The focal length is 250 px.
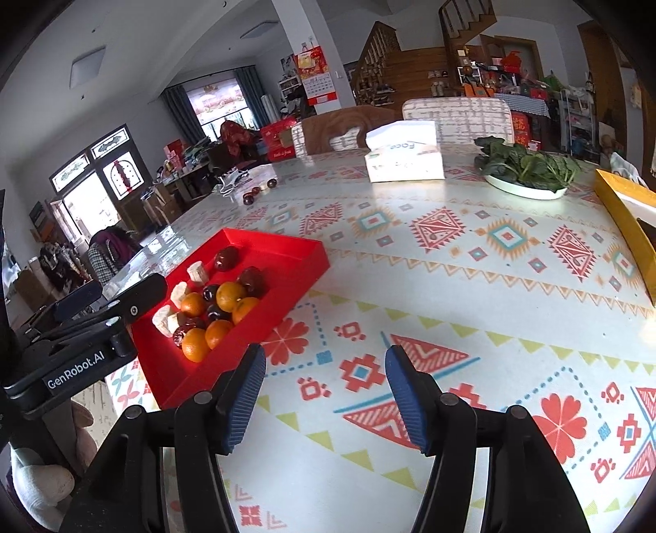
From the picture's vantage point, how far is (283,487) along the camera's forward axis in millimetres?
129

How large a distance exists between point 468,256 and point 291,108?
3120 millimetres

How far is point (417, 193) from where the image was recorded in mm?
369

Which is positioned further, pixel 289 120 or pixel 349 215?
pixel 289 120

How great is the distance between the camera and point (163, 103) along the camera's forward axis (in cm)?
360.0

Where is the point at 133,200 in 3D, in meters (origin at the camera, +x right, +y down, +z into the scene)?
(-3.756, -1.637, 3.726)

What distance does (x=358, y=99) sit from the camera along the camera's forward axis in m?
2.492

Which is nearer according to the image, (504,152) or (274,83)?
(504,152)

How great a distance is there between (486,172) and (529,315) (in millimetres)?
265

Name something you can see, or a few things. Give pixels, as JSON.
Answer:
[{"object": "tray", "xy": [304, 250]}]

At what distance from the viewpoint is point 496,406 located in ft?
0.411

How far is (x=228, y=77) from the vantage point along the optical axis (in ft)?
15.335

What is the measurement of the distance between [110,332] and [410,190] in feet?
1.386

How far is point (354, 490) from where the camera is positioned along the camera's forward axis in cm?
11.8

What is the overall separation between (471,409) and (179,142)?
492.3 centimetres

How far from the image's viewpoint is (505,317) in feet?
0.558

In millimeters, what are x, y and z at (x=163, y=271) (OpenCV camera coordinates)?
(-350, -25, 469)

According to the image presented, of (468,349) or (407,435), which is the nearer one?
(407,435)
